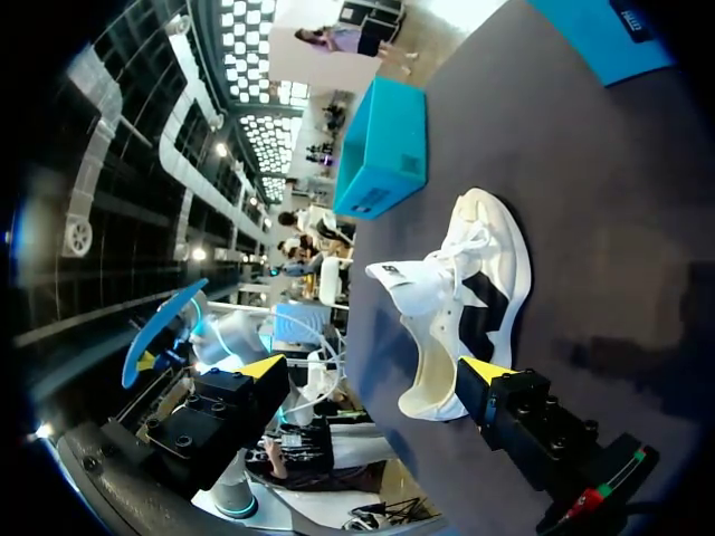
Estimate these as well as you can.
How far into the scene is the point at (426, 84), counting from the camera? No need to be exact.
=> 0.47 m.
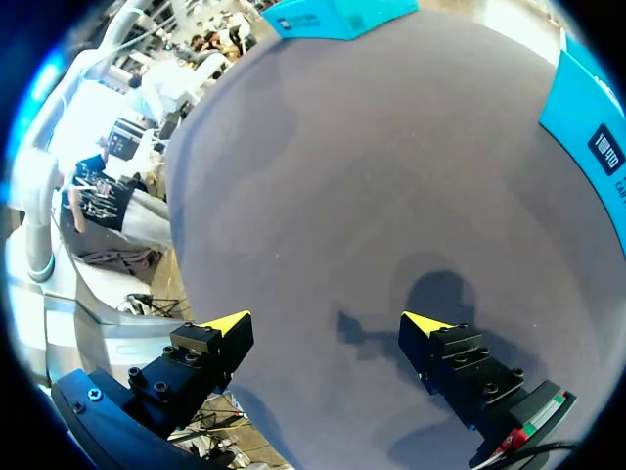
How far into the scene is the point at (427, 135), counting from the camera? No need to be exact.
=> 0.20 m.
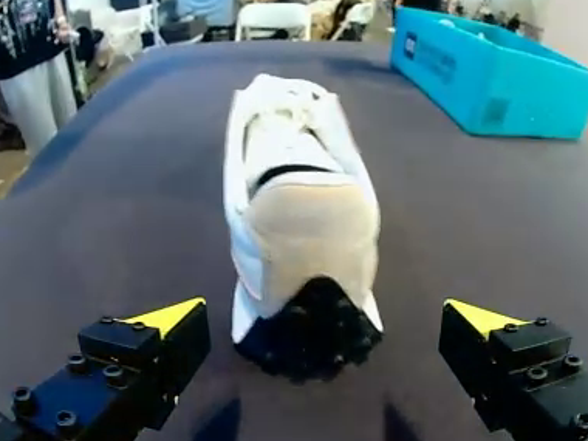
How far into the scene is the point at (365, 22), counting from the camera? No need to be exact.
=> 2.21 m.
